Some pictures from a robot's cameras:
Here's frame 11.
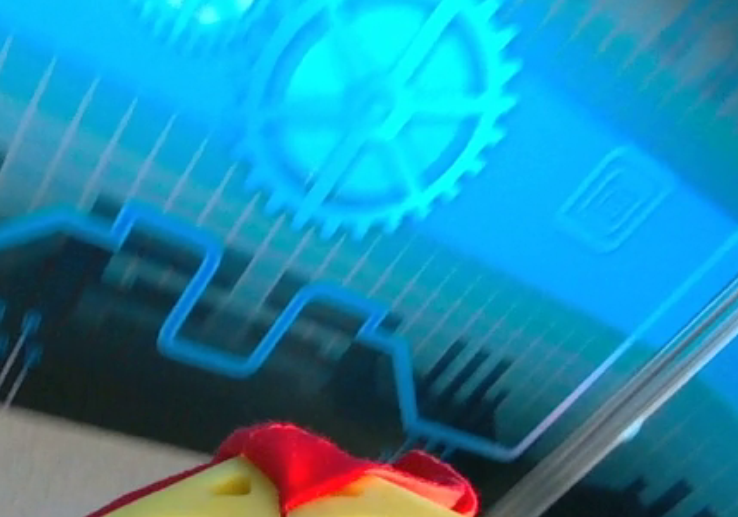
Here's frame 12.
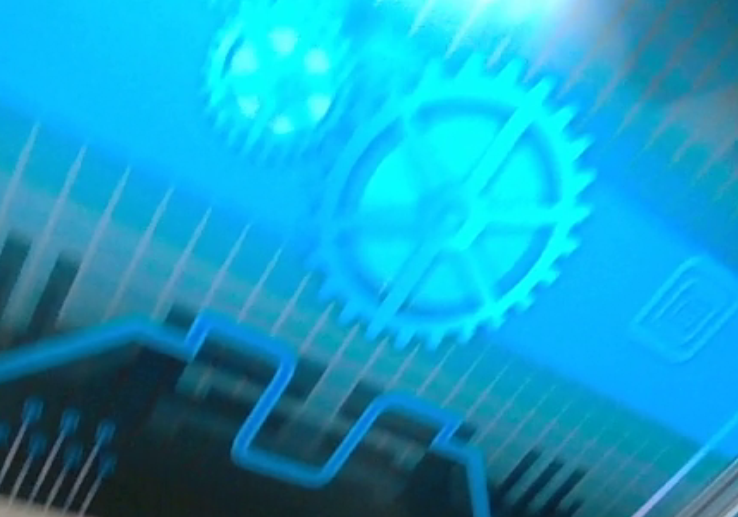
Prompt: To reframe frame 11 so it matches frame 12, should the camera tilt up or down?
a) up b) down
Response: a)

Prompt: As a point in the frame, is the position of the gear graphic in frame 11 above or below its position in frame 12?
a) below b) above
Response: b)

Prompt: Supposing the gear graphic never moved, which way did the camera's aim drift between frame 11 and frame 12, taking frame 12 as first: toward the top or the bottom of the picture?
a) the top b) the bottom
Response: b)

